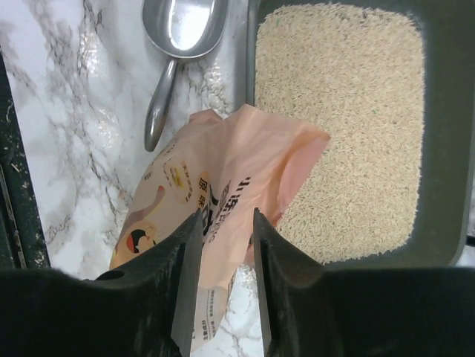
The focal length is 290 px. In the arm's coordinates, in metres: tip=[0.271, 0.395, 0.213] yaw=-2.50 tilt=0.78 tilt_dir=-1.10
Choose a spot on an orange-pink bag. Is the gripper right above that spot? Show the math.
Orange-pink bag: at (226, 167)
Where the gripper would land: (219, 204)
Gap right in the image ≈ 0.004 m
Gap up in the image ≈ 0.024 m
Image right, in the arm's axes = (cos(yaw), sin(yaw)) = (cos(-2.50), sin(-2.50)) = (-0.801, -0.598)
Image up, in the arm's axes = (-sin(yaw), cos(yaw)) = (0.598, -0.801)
Move = gap right · image right + gap up · image up = 0.004 · (-0.801, -0.598) + 0.024 · (0.598, -0.801) = (0.011, -0.022) m
New position = tip + move = (0.271, 0.395) + (0.011, -0.022) = (0.282, 0.373) m
Length of the move = √(0.011² + (-0.022)²) = 0.025 m
Lined up (within 0.02 m)? 0.025 ≥ 0.02, so no
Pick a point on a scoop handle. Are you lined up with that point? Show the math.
Scoop handle: at (157, 111)
Where the gripper would land: (219, 204)
Gap right in the image ≈ -0.048 m
Gap up in the image ≈ 0.072 m
Image right, in the arm's axes = (cos(yaw), sin(yaw)) = (cos(-2.50), sin(-2.50)) = (-0.801, -0.598)
Image up, in the arm's axes = (-sin(yaw), cos(yaw)) = (0.598, -0.801)
Move = gap right · image right + gap up · image up = -0.048 · (-0.801, -0.598) + 0.072 · (0.598, -0.801) = (0.082, -0.029) m
New position = tip + move = (0.271, 0.395) + (0.082, -0.029) = (0.353, 0.366) m
Length of the move = √(0.082² + (-0.029)²) = 0.087 m
Lined up (within 0.02 m)? 0.087 ≥ 0.02, so no
